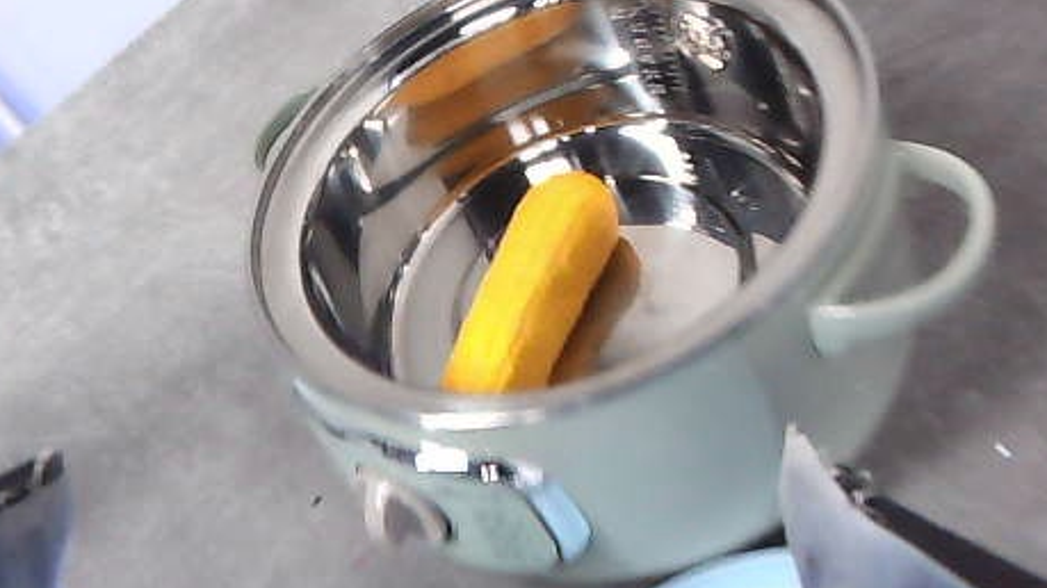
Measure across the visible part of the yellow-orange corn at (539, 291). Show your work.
Real size ≈ 4.4 cm
Endpoints: (488, 266), (582, 313)
Size in pixels = √((582 − 488)² + (313 − 266)²) = 105 px
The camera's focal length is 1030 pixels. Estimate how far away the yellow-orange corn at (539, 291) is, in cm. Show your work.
Distance from the camera = focal length × real size ÷ size in pixels = 1030 × 4.4 ÷ 105 = 43.2 cm
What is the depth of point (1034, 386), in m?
0.39
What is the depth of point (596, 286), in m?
0.45
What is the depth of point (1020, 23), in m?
0.50
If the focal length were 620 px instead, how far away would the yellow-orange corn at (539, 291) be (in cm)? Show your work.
Distance from the camera = focal length × real size ÷ size in pixels = 620 × 4.4 ÷ 105 = 26.0 cm
